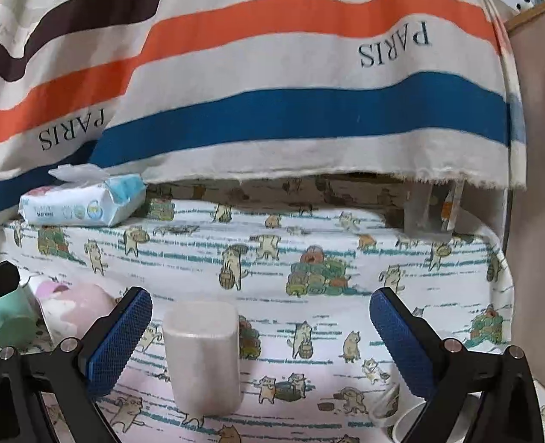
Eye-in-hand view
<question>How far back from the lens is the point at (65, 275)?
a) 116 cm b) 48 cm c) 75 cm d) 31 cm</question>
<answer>d) 31 cm</answer>
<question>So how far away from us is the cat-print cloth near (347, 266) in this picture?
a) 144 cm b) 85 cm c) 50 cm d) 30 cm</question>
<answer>d) 30 cm</answer>
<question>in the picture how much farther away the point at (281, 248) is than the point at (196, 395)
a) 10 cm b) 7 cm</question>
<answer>a) 10 cm</answer>
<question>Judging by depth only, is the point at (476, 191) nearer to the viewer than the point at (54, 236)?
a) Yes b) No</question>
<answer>b) No</answer>
